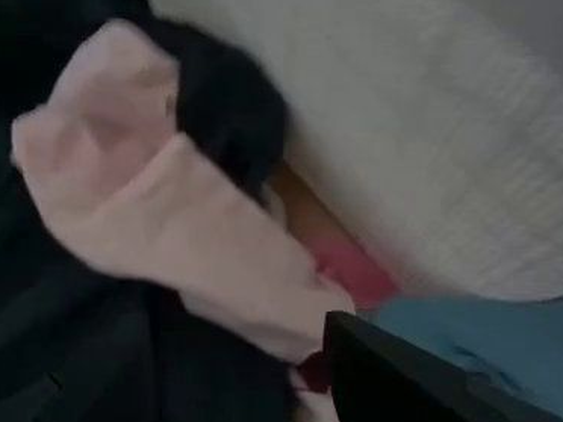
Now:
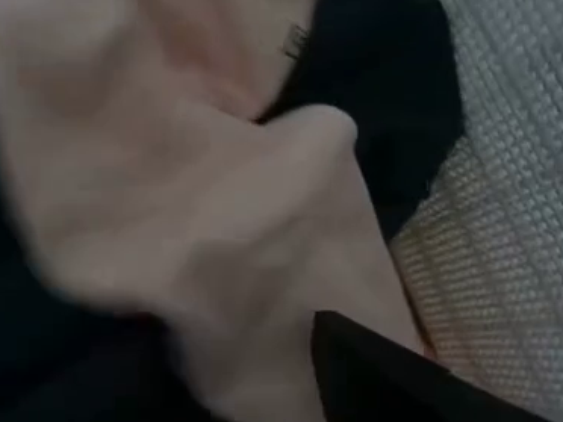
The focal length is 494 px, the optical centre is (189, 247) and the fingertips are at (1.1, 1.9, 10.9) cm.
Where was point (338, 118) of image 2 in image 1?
[177, 142]
